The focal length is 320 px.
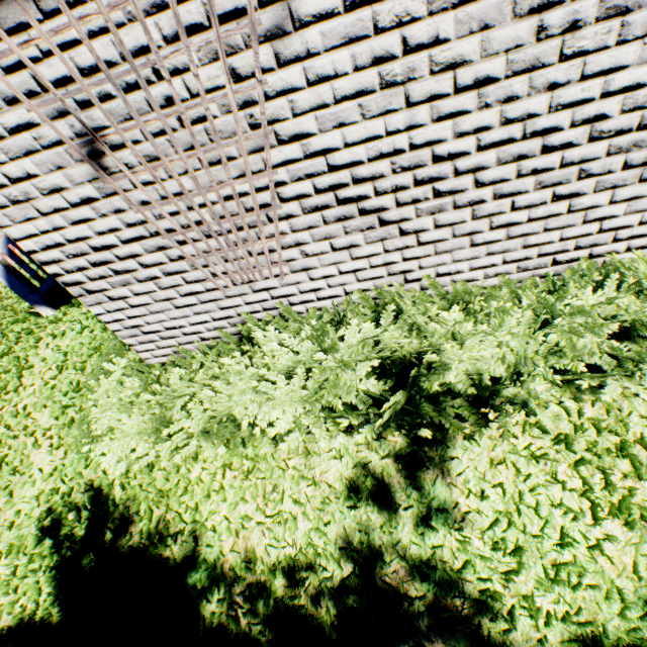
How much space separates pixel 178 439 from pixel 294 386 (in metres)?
1.15

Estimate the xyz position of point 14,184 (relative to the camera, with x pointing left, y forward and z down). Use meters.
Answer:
(2.05, 2.14, -0.92)

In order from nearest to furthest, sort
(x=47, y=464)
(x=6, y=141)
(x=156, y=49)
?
(x=156, y=49) < (x=6, y=141) < (x=47, y=464)

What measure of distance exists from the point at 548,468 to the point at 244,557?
2.61 meters

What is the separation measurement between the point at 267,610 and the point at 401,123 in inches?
148

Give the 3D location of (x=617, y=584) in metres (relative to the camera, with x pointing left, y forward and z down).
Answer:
(-1.99, 2.19, 1.77)

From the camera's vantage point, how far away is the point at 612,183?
83.4 inches

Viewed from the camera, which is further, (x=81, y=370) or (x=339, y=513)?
(x=81, y=370)

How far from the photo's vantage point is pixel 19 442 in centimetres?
443

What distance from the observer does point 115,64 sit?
169cm

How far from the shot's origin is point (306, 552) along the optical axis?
2746 mm

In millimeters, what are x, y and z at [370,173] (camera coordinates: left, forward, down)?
(-302, 2080, -965)

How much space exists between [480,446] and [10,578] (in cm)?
505

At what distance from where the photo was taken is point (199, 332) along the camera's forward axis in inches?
125

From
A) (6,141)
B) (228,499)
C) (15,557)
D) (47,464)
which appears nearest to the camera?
(6,141)

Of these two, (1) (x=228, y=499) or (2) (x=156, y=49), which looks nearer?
(2) (x=156, y=49)

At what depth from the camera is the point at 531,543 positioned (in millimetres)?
2336

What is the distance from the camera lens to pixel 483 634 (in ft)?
7.46

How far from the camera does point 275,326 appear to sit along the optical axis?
9.07 ft

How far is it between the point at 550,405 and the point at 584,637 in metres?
1.51

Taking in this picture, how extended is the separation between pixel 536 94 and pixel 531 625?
3.34m

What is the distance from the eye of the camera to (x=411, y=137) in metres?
1.93

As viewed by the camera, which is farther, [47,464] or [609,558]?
[47,464]
